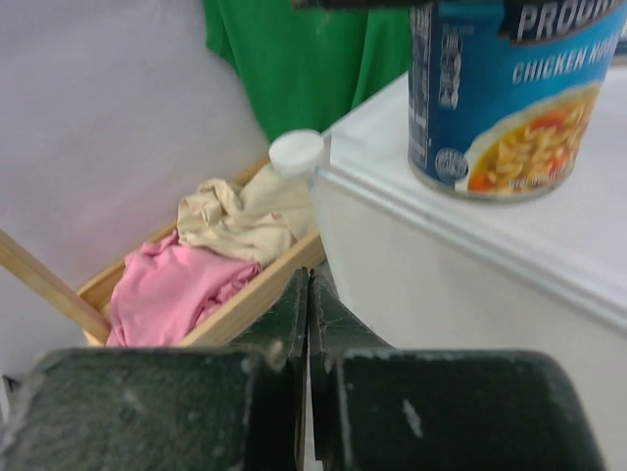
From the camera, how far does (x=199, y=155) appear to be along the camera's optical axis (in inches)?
24.96

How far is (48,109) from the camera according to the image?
0.467m

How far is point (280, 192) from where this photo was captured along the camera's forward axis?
59.5 cm

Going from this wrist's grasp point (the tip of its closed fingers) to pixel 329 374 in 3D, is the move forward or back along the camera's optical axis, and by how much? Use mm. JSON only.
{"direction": "back", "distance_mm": 109}

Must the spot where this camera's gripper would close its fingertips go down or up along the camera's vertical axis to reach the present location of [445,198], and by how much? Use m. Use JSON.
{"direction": "up", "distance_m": 0.036}

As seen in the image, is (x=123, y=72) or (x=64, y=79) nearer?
(x=64, y=79)

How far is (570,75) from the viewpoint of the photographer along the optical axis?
148mm

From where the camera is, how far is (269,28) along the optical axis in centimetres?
50.4

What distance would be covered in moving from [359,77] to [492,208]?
1.316 feet

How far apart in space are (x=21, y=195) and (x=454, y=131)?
0.542 metres

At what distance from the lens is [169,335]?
48.9 centimetres

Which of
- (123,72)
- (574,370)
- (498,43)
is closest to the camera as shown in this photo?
(498,43)

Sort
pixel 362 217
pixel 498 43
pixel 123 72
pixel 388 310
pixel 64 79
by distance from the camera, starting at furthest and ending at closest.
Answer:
pixel 123 72 > pixel 64 79 > pixel 388 310 > pixel 362 217 > pixel 498 43

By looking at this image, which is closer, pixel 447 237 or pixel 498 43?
pixel 498 43

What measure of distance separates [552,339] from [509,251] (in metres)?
0.047

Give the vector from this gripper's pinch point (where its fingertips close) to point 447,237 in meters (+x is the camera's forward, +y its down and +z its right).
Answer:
(0.035, -0.016, 0.067)

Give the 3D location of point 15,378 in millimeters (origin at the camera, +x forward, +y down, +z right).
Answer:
(589, 220, -464)

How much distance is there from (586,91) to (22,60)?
539 millimetres

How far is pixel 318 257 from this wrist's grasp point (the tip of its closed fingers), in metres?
0.425

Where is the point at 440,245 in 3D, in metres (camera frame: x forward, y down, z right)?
(0.192, 0.005, 0.064)

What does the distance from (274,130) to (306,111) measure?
0.077m

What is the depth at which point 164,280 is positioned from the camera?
1.789 feet

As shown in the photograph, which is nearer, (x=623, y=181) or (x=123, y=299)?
(x=623, y=181)

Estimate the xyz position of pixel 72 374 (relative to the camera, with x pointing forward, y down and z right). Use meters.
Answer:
(0.032, 0.012, -0.020)

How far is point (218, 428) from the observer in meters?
0.029

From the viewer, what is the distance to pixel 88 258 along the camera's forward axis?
1.927 feet

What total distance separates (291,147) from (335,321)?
17.3cm
